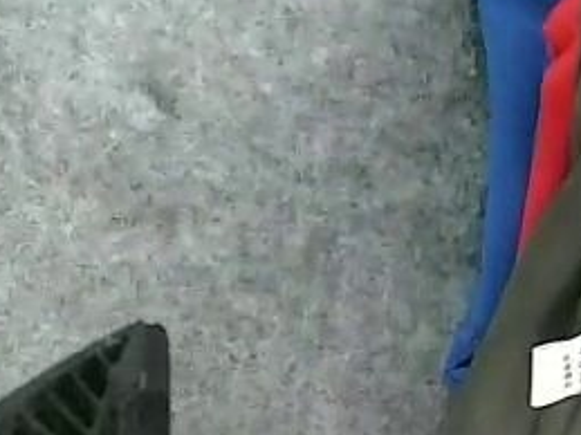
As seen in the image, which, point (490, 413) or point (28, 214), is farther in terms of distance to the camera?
point (28, 214)

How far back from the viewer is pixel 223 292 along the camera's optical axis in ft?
0.832

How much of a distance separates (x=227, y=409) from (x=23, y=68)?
10.0 centimetres

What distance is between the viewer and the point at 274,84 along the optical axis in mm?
246

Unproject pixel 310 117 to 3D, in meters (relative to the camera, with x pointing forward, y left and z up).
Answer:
(0.249, -0.005, 0.025)

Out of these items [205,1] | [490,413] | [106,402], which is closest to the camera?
[106,402]

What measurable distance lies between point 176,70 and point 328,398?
0.093 m

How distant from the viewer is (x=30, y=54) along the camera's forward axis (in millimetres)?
235

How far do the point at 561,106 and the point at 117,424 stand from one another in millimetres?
128

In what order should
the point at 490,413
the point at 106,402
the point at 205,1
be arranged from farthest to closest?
the point at 205,1, the point at 490,413, the point at 106,402

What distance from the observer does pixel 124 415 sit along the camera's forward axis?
0.118 metres

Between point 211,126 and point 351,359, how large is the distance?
71mm

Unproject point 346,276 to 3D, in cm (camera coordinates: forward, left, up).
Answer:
(25.8, -1.4, -1.5)

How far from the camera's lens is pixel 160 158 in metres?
0.244

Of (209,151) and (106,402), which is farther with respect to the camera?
(209,151)

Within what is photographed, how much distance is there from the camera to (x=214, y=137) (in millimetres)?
246

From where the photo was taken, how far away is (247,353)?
0.846 ft

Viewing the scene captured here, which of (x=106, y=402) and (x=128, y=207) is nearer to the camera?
(x=106, y=402)

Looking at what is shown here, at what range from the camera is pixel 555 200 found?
0.194 meters

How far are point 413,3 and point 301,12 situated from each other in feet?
0.091

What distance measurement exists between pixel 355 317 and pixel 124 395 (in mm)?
148

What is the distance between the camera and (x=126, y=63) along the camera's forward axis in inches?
9.40

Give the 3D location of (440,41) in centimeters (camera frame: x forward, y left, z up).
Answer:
(25.1, -3.7, 4.4)
